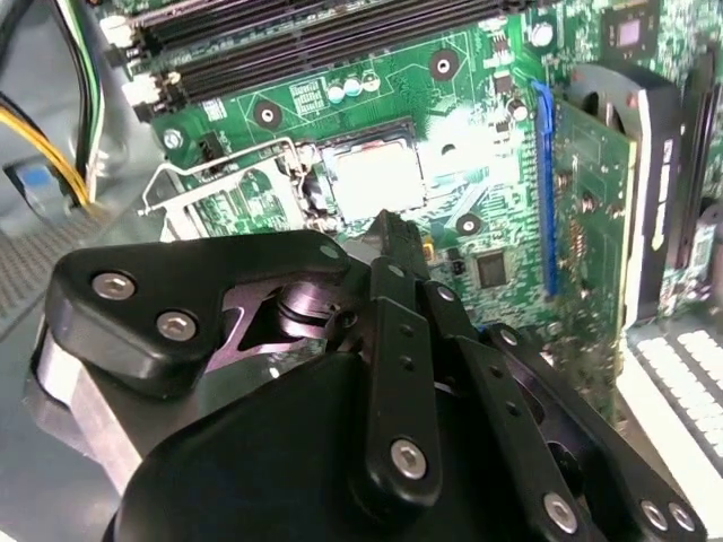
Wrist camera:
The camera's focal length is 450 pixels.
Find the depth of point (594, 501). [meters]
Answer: 0.088 meters
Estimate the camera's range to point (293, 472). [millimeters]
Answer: 62 millimeters
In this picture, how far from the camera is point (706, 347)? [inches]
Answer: 9.0 inches
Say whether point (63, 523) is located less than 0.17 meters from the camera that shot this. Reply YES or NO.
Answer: YES
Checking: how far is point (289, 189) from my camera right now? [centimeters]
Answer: 20.1 centimeters
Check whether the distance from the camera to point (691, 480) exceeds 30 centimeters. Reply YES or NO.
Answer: NO
